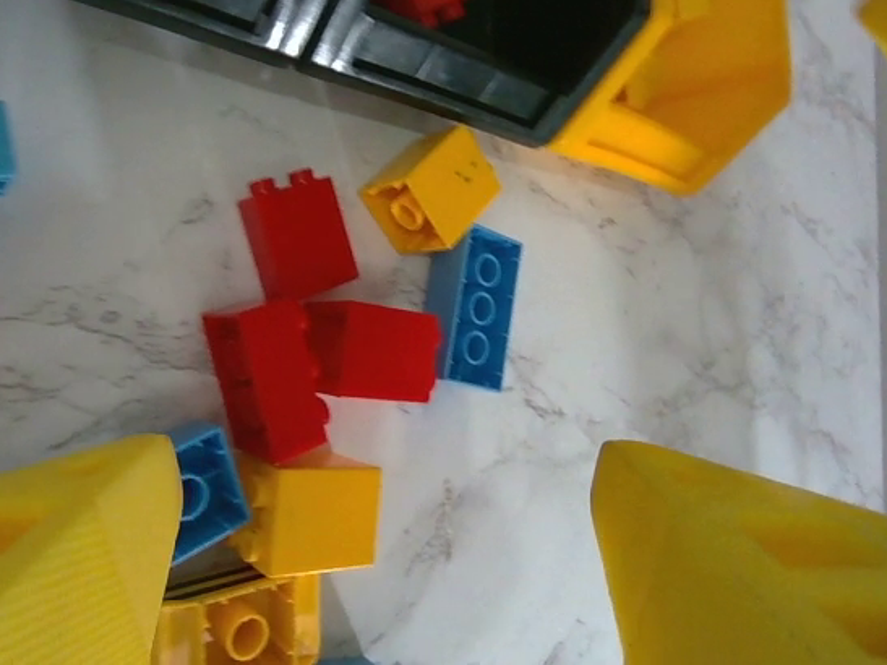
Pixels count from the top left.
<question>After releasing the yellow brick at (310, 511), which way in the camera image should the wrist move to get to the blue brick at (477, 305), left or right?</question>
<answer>Right</answer>
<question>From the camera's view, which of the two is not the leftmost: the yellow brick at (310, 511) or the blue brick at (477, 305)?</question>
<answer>The blue brick</answer>
